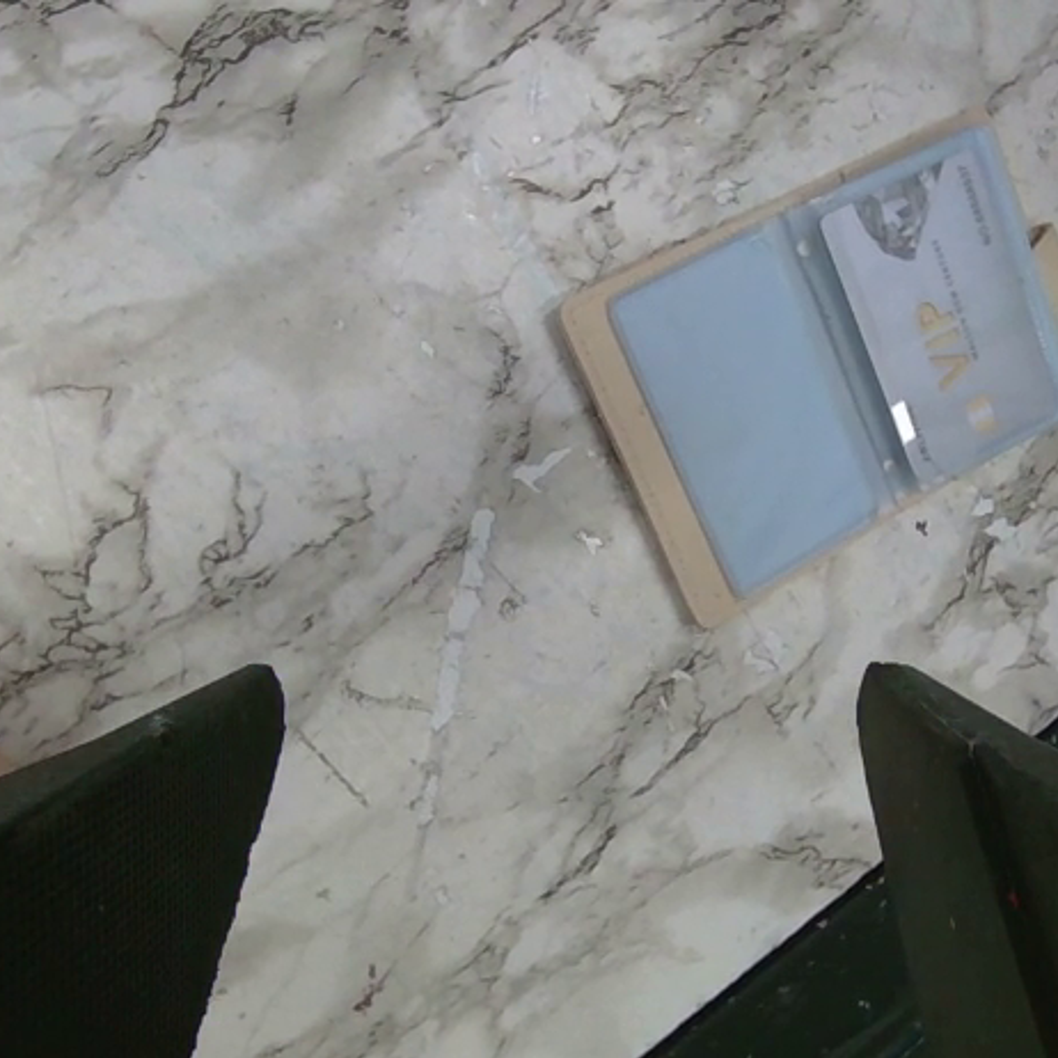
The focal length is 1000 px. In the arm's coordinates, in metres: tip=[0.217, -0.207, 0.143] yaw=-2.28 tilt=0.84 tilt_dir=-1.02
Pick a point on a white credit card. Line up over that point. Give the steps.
White credit card: at (928, 262)
Spot straight below the gripper: (428, 590)
Gap right in the picture ~ 0.148 m
Gap up in the picture ~ 0.094 m
Picture right, in the arm's axes = (cos(yaw), sin(yaw)) = (cos(-2.28), sin(-2.28)) = (-0.651, -0.759)
Picture up, in the arm's axes = (-sin(yaw), cos(yaw)) = (0.759, -0.651)
Move = gap right * picture right + gap up * picture up = 0.148 * (-0.651, -0.759) + 0.094 * (0.759, -0.651) = (-0.025, -0.174) m
Target = tip + move = (0.217, -0.207) + (-0.025, -0.174) = (0.192, -0.381) m
Length of the move = sqrt((-0.025)**2 + (-0.174)**2) = 0.176 m
Lined up before moving (within 0.02 m)? 0.176 >= 0.02, so no
